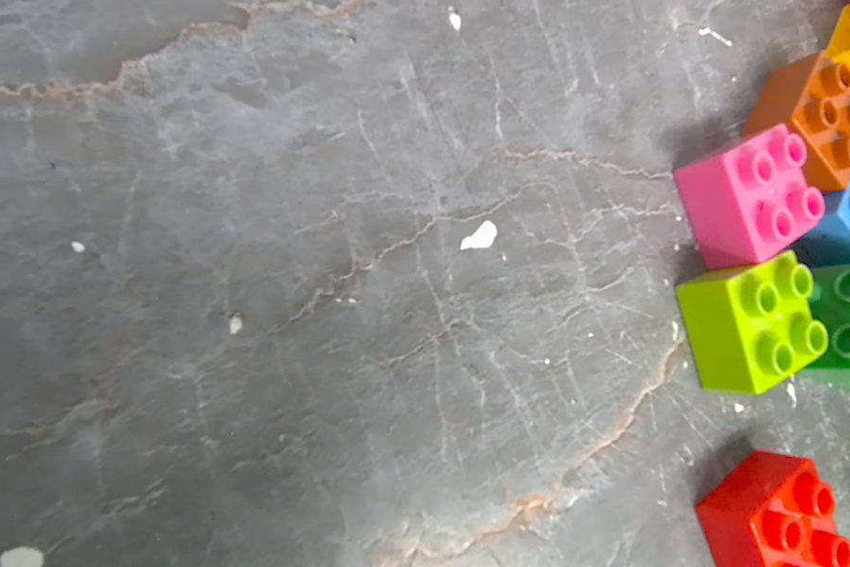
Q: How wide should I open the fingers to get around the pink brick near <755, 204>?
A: Probably around 37 millimeters.
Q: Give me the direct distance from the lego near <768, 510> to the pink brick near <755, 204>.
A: I get 81 millimeters.
